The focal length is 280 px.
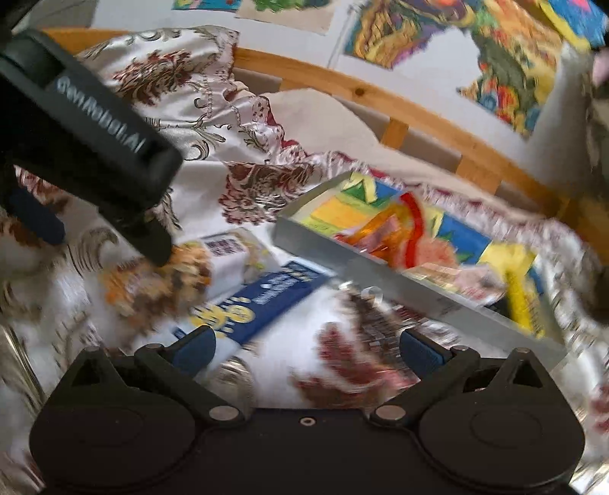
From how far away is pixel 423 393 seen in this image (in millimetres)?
63

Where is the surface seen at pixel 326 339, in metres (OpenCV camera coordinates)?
(0.012, 0.050, 0.186)

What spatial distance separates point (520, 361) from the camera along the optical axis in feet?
0.228

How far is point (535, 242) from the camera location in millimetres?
424

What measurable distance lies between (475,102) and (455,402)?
2.301 feet

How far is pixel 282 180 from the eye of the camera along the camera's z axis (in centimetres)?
35.2

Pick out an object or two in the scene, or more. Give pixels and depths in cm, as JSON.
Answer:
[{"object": "pillow", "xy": [316, 118], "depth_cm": 49.9}, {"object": "blue pack", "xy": [263, 301], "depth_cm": 19.3}, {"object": "wooden bed rail", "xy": [410, 106], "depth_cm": 50.6}, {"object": "nut bag", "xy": [160, 278], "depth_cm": 15.2}]

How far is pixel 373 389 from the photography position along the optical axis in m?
0.172

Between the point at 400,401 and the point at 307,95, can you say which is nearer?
the point at 400,401

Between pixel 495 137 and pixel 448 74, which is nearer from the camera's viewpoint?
pixel 448 74

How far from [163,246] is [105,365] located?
0.060 metres

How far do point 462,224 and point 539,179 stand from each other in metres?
0.397

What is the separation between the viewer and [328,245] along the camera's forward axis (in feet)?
0.828

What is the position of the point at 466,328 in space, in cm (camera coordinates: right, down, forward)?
(14.4, 5.9, 22.6)

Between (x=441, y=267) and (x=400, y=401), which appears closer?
(x=400, y=401)

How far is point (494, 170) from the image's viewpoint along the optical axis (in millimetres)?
518

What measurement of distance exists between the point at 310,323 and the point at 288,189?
22.5cm

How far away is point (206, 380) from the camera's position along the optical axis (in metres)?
0.143
